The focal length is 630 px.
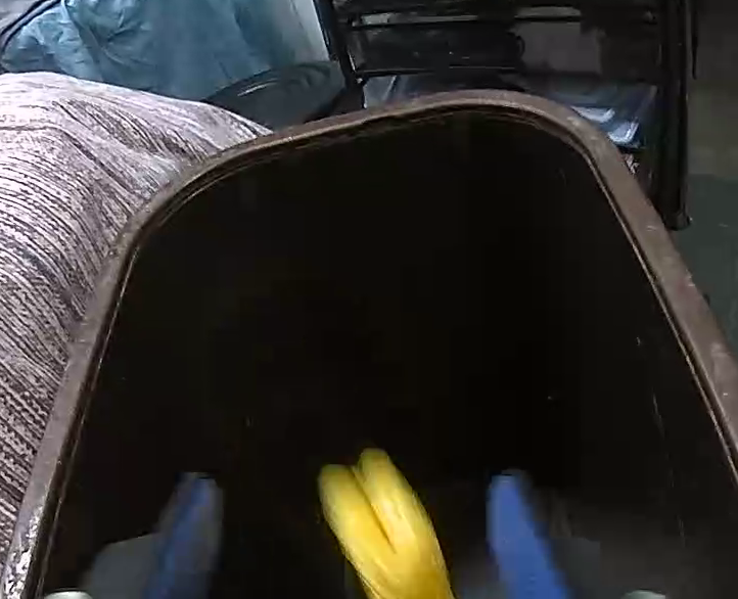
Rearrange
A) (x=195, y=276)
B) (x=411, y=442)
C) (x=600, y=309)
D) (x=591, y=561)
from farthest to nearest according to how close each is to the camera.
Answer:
(x=411, y=442) > (x=195, y=276) > (x=600, y=309) > (x=591, y=561)

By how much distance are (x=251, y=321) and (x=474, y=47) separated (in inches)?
16.09

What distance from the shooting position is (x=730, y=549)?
0.13 meters

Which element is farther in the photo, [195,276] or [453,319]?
[453,319]

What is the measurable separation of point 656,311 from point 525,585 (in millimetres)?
110

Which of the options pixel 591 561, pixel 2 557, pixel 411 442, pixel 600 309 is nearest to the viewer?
pixel 591 561

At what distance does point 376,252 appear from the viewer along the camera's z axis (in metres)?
0.33

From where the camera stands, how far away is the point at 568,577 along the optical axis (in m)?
0.08

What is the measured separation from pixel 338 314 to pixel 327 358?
0.107 ft

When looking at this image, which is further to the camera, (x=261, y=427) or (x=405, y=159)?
(x=261, y=427)

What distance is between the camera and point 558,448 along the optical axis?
1.219 feet

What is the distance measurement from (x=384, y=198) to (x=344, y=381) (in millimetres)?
129

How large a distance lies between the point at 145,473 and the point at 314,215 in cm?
14.9

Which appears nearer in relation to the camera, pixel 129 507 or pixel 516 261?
pixel 129 507

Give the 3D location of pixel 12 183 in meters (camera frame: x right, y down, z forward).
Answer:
(-0.156, -0.053, 0.243)

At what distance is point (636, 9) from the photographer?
48.8 cm

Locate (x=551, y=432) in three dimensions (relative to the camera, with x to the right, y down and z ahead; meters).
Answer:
(0.115, 0.083, 0.379)

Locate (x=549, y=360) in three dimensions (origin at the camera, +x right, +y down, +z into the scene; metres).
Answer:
(0.100, 0.033, 0.337)

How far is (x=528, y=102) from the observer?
259 millimetres

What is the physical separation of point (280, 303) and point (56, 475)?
0.17 m

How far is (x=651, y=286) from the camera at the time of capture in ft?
0.58

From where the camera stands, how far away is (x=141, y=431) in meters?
0.23

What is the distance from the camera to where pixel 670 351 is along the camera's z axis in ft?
0.56
